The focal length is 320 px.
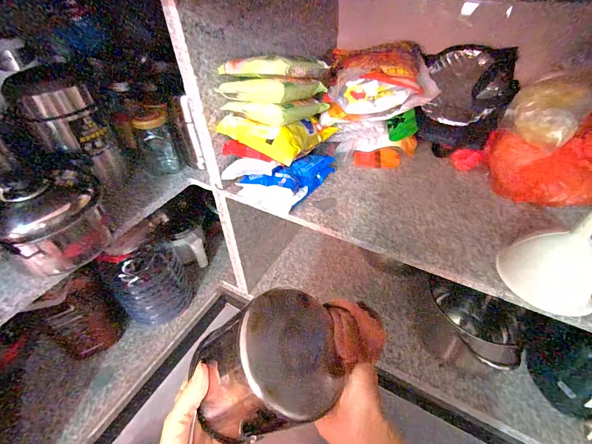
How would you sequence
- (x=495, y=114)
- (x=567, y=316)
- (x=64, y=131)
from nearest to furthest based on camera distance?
(x=567, y=316) < (x=64, y=131) < (x=495, y=114)

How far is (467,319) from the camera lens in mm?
768

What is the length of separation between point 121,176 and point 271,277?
0.46 metres

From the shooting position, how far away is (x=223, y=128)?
1.866 feet

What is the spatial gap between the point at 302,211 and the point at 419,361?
0.45 metres

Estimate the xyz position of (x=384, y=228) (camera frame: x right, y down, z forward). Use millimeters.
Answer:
(148, 11, 531)

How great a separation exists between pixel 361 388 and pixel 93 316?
0.71 metres

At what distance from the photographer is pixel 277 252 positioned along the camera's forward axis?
0.94 meters

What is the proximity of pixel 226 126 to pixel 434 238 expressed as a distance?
1.328 feet

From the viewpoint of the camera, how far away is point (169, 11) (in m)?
0.43

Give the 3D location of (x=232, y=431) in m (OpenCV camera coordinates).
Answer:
(-0.060, 0.200, 0.302)

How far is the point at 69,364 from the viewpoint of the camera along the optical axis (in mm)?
712

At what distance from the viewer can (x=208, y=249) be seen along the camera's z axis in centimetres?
97.1

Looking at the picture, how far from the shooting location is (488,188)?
59.0cm

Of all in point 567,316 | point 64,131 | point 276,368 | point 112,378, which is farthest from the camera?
point 112,378

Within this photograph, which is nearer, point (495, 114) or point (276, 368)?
point (276, 368)

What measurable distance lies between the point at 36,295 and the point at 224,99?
1.394 ft

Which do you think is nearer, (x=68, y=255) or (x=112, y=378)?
(x=68, y=255)

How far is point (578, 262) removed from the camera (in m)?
0.40

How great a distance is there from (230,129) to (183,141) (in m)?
0.16

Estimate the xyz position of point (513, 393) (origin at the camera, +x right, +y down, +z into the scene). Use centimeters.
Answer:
(44.7, 35.3, 65.0)

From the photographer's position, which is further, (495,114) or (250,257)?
(250,257)

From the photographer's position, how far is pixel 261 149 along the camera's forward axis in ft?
1.74
